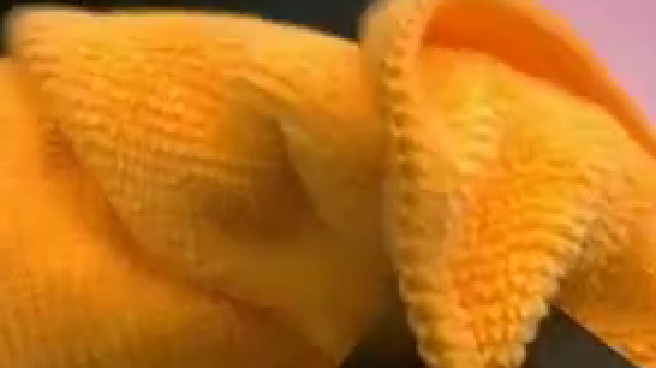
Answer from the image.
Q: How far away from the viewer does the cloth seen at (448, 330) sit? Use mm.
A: 78 mm
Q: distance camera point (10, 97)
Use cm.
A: 11.1 cm
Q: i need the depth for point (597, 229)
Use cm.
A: 9.2 cm
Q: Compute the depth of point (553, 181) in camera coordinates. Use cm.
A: 8.9 cm
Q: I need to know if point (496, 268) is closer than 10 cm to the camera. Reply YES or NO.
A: YES
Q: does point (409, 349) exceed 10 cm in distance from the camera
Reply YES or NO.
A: NO
